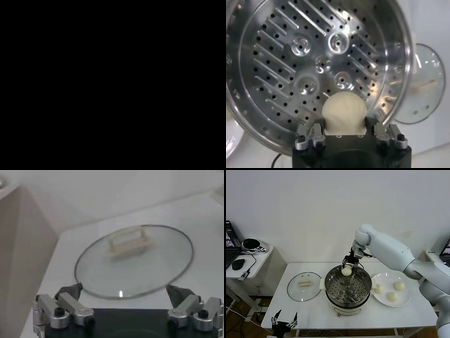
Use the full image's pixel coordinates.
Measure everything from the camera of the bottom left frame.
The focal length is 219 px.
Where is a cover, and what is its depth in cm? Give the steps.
Position in the image: (134, 260)
Endpoints: (76, 280), (190, 242)
Span in pixels = √((190 − 76)² + (280 − 242)²) = 120 px
Actual span ≈ 27.3 cm
Distance from the camera = focal length × actual span / span in pixels = 219 × 27.3 / 120 = 49.8 cm
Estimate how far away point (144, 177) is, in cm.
70.2
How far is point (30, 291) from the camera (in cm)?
88.8
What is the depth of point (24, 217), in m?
0.747
